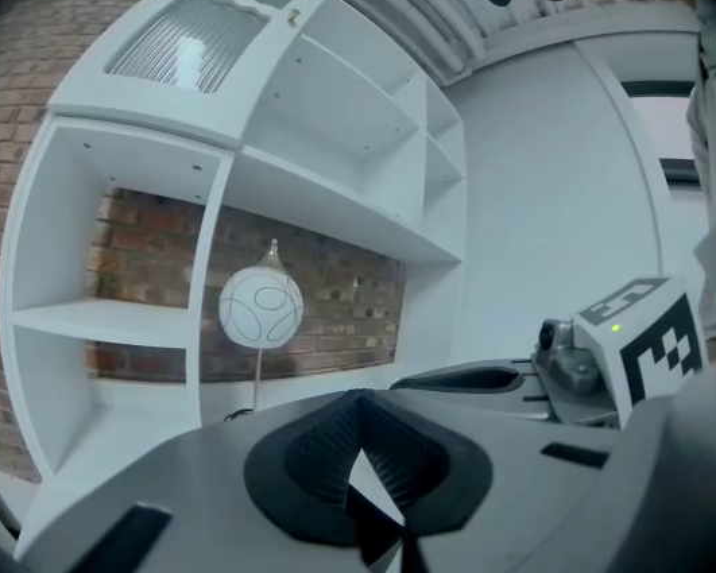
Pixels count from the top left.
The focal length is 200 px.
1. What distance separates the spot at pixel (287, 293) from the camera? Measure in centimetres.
28.3
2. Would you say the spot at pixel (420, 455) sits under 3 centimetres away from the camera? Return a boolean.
false
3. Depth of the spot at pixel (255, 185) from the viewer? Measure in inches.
12.2
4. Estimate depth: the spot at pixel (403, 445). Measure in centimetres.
6.5
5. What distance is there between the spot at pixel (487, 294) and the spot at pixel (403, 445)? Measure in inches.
25.9
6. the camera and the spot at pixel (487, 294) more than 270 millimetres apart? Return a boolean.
true
